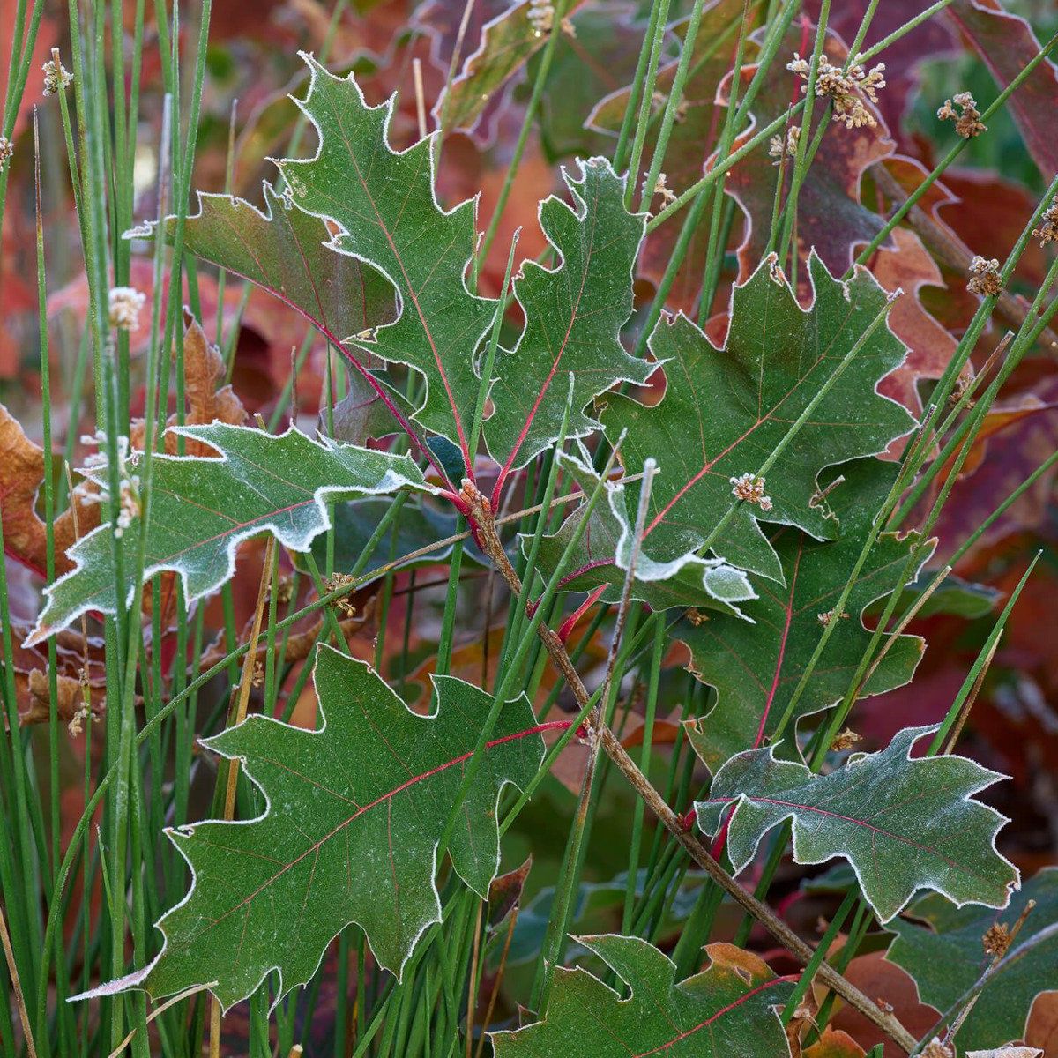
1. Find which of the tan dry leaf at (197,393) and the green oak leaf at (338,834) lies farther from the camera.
The tan dry leaf.
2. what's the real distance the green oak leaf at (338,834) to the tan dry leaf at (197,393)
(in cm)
15.1 cm.
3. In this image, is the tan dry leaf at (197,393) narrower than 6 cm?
Yes.
